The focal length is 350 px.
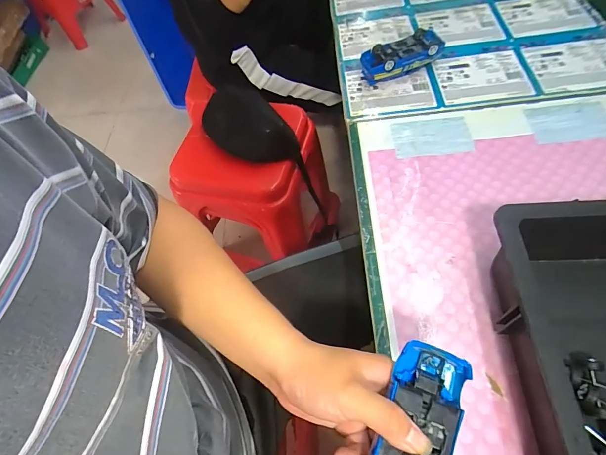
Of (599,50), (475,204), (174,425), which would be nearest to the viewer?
(174,425)

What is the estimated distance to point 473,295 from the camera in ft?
1.308

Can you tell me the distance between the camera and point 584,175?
47.9 cm

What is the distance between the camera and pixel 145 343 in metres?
0.259

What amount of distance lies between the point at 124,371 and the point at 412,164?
0.428 meters

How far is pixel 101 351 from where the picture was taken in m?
0.215

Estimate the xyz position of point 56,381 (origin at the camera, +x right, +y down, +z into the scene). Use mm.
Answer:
(-128, 80, 183)

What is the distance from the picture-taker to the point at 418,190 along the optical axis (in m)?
0.477

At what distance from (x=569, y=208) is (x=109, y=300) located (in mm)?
408

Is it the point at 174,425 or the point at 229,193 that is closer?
the point at 174,425

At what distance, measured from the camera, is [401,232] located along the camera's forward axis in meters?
0.449

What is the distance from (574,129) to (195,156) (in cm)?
73.4

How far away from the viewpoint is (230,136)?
2.618 feet

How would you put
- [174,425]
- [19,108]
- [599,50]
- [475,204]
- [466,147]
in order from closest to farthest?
[19,108], [174,425], [475,204], [466,147], [599,50]

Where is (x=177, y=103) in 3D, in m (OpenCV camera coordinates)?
(-0.607, -0.597, 1.697)

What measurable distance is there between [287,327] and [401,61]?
474 mm

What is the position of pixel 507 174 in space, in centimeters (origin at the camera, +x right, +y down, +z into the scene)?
(28.3, -7.3, 48.5)

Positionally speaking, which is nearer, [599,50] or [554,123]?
[554,123]

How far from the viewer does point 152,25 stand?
4.572 ft

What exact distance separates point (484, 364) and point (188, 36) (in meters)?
1.036

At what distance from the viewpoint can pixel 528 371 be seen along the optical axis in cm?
34.8

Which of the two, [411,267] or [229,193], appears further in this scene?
[229,193]

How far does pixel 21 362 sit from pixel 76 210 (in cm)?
10.0
